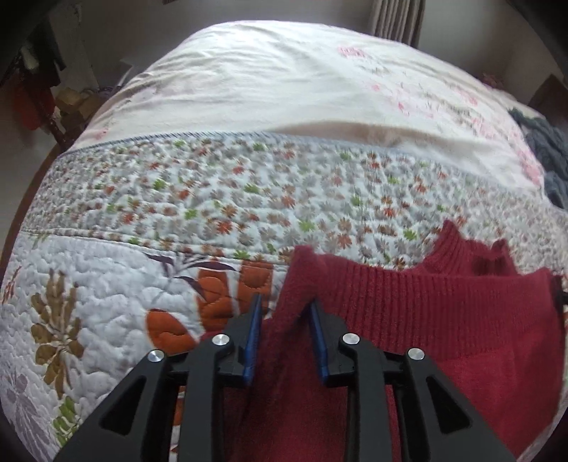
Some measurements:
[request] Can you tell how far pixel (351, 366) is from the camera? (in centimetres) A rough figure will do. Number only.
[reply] 6
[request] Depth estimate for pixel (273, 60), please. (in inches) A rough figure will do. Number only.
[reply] 14
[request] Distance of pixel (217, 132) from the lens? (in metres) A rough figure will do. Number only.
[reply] 0.24
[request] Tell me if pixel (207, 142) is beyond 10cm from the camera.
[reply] Yes
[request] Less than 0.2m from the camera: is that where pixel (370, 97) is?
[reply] No
